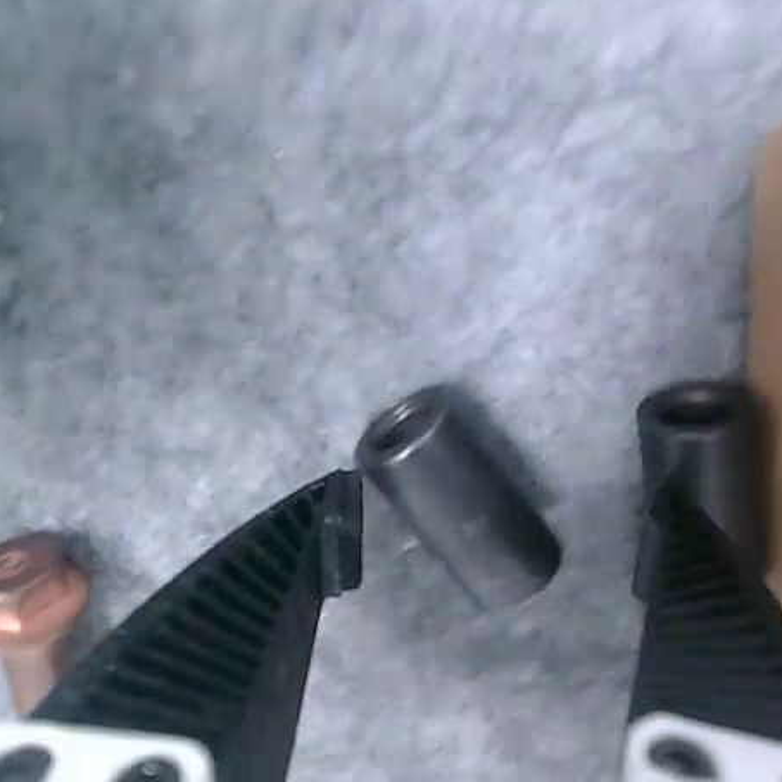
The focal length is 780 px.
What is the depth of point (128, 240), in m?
0.11
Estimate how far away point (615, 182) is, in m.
0.12
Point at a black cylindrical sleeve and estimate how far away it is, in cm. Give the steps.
Position in the image: (460, 503)
Endpoints: (386, 409), (528, 596)
Size in pixels = sqrt((528 - 386)^2 + (596 - 409)^2) = 235 px
Actual size ≈ 3.7 cm
Distance = focal length * actual size / size in pixels = 780 * 3.7 / 235 = 12.3 cm
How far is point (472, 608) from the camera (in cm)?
14.2
